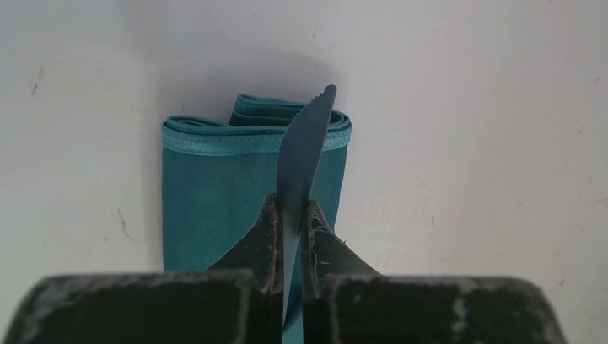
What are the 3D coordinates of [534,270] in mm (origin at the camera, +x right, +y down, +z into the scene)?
(173, 74, 274)

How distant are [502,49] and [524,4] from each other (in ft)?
0.08

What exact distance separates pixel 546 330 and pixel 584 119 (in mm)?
267

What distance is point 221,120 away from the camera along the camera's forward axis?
0.574ft

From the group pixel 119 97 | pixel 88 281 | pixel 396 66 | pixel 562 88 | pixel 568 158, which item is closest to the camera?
pixel 88 281

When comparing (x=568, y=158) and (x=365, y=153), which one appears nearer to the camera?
(x=365, y=153)

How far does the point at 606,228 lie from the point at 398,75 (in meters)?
0.22

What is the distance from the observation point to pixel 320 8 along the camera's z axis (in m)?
0.17

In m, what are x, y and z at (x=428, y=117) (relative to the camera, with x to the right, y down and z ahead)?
(0.071, -0.031, 0.205)

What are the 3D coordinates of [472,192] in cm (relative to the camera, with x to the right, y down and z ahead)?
(10.8, 1.3, 23.2)

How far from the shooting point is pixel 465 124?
0.700 feet

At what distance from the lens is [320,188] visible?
187 mm

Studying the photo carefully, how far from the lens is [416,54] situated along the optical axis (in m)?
0.19

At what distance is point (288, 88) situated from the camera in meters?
0.18

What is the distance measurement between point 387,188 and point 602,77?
6.24 inches

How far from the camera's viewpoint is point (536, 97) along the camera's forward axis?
220mm

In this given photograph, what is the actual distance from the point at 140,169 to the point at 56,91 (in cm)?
4.8

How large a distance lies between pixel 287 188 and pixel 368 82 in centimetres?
8.7

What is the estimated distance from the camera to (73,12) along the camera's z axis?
0.14m

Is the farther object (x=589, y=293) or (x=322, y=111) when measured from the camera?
(x=589, y=293)

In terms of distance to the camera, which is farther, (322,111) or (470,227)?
(470,227)

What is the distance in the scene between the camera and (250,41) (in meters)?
0.17

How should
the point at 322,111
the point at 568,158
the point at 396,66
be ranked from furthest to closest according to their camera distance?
1. the point at 568,158
2. the point at 396,66
3. the point at 322,111
